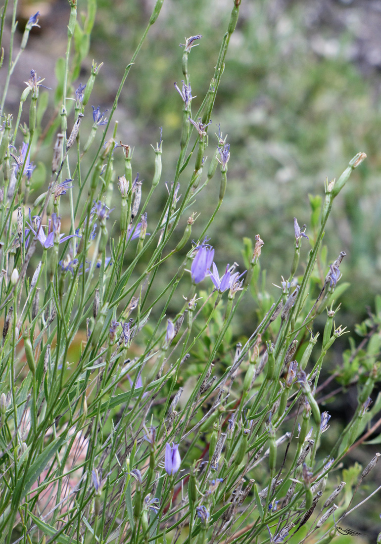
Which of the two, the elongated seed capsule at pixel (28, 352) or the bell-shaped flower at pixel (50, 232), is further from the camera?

That's the bell-shaped flower.

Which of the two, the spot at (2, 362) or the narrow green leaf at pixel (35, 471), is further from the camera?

That's the spot at (2, 362).

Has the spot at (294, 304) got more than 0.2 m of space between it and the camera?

yes

